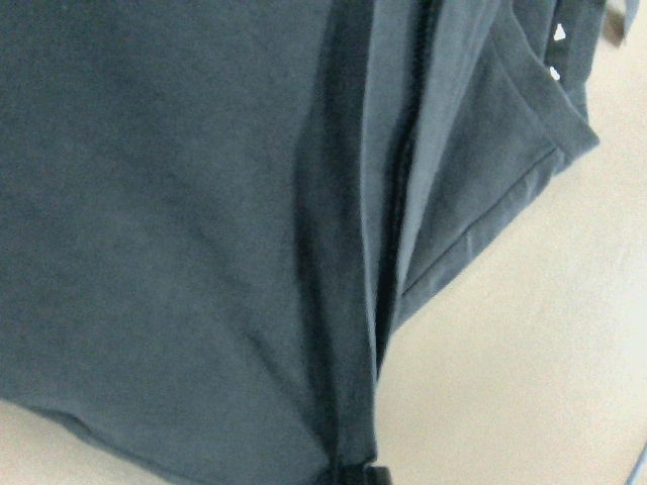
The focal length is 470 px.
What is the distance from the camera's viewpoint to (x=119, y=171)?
0.145m

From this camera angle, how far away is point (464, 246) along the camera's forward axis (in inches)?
7.71

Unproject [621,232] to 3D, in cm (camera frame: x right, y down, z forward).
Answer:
(15.6, -0.4, 24.5)

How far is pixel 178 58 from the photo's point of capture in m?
0.146

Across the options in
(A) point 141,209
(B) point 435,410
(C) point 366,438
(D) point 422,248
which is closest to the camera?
(A) point 141,209

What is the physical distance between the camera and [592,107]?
223 mm

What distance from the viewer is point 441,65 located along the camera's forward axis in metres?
0.178

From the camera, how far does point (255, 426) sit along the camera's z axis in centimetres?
16.5

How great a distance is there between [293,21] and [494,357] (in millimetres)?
172

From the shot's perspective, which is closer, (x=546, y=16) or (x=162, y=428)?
(x=162, y=428)

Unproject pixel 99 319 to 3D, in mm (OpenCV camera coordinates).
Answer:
(-69, 24, 144)

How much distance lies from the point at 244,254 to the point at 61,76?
0.249 feet

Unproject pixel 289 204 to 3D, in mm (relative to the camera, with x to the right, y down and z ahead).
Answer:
(-12, -13, 165)

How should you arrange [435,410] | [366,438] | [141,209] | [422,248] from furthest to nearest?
[435,410] > [422,248] > [366,438] > [141,209]

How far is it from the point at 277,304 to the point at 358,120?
0.071m

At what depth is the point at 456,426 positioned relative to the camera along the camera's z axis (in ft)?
0.726

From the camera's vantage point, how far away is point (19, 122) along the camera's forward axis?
0.437ft

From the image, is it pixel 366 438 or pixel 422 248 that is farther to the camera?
pixel 422 248

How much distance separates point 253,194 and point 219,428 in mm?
81

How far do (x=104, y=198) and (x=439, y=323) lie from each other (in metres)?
0.143

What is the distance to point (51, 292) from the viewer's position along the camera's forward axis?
5.46 inches

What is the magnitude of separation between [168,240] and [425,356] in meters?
0.121

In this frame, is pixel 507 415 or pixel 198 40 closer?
pixel 198 40
